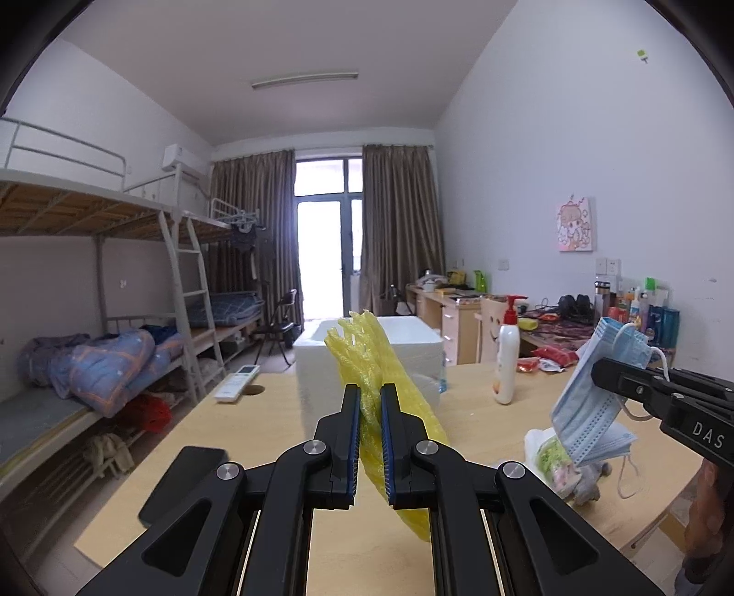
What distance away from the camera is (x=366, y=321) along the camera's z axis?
0.475 ft

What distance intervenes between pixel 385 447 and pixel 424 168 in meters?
4.158

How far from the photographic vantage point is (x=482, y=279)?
2.481m

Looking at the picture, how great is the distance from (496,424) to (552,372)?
304 mm

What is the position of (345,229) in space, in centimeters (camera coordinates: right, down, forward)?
(-33.1, -125.8, 378.2)

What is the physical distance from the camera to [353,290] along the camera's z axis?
12.832ft

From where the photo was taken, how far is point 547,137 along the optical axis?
4.046 ft

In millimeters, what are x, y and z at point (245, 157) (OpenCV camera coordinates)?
(-1820, -2376, 3371)

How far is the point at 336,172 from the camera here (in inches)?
144.38

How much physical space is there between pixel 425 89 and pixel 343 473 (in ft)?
12.053

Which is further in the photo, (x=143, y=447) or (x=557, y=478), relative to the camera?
(x=143, y=447)

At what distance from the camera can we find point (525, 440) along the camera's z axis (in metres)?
0.328

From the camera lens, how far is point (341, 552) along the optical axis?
0.634 feet

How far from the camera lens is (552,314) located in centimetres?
117.5

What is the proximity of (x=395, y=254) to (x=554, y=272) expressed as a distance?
2443 millimetres

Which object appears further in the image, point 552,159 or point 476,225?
point 476,225

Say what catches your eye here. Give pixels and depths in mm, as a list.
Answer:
- crumpled packet (548, 454): 254 mm

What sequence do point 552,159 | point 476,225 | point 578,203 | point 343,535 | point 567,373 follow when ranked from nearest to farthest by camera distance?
point 343,535 < point 567,373 < point 578,203 < point 552,159 < point 476,225
